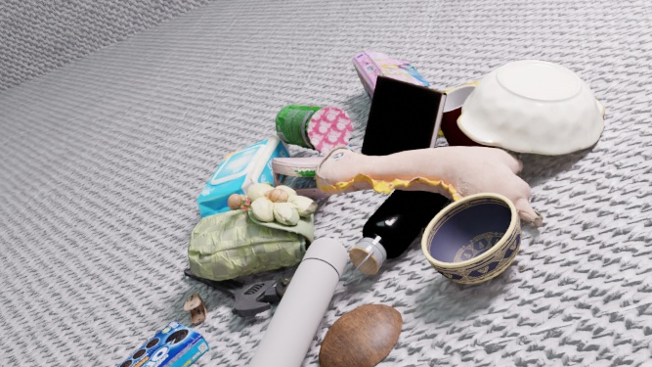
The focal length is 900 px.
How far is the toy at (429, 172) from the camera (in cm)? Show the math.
Opposite edges: (314, 178), (540, 215)
Actual size across the view ≈ 27.8 cm
Size in pixels = √((540 − 314)² + (215 − 178)²) = 229 px
Depth = focal length × actual size ÷ size in pixels = 900 × 27.8 ÷ 229 = 109.3 cm
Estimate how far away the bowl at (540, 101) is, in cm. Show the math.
Opposite edges: (464, 101), (604, 125)
Actual size across the view ≈ 18.6 cm
Size in pixels = √((604 − 464)² + (125 − 101)²) = 142 px
Depth = focal length × actual size ÷ size in pixels = 900 × 18.6 ÷ 142 = 117.9 cm
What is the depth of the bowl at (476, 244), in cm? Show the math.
Opposite edges: (421, 239), (520, 239)
Actual size across the view ≈ 11.1 cm
Size in pixels = 520 − 421 = 99 px
Depth = focal length × actual size ÷ size in pixels = 900 × 11.1 ÷ 99 = 100.9 cm
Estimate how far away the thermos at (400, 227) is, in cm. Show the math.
Opposite edges: (432, 192), (362, 274)
Actual size across the view ≈ 13.9 cm
Size in pixels = √((432 − 362)² + (274 − 192)²) = 108 px
Depth = focal length × actual size ÷ size in pixels = 900 × 13.9 ÷ 108 = 115.8 cm
